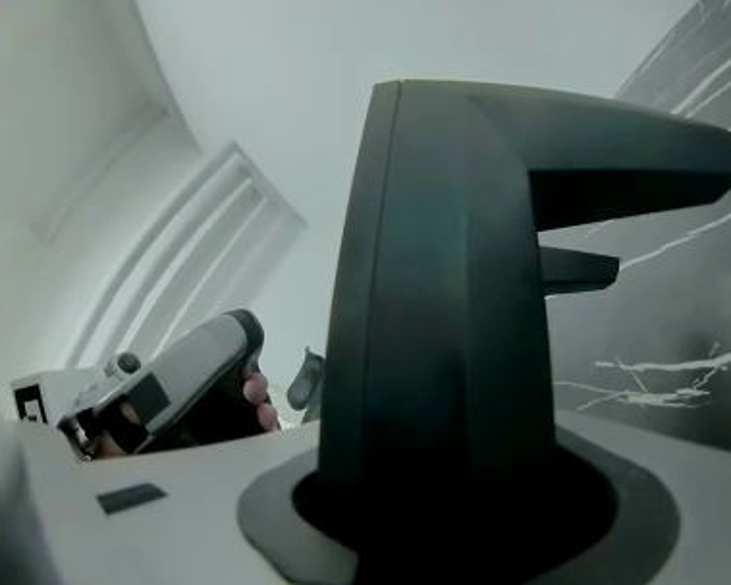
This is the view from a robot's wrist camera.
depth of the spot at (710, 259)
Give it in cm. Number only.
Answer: 8.6
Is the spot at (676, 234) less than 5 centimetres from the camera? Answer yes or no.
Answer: no
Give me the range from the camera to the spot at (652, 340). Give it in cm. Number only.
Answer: 11.2
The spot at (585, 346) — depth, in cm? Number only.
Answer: 17.3
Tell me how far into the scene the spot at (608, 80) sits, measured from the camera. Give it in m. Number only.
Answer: 0.309
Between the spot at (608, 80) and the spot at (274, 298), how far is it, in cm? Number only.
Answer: 168.3
